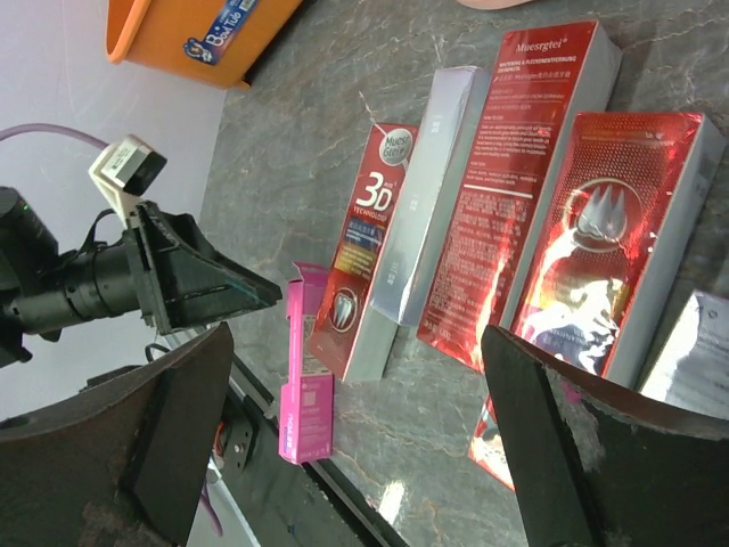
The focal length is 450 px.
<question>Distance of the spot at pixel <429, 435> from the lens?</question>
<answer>12.7 inches</answer>
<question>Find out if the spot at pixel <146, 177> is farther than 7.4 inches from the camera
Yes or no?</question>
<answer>yes</answer>
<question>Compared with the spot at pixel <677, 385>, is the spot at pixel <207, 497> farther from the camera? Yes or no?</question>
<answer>yes</answer>
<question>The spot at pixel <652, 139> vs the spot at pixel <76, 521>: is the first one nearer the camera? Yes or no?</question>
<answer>no</answer>
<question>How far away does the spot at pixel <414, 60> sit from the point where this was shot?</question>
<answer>14.8 inches</answer>
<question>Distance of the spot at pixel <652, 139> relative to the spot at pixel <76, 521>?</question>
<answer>9.2 inches</answer>
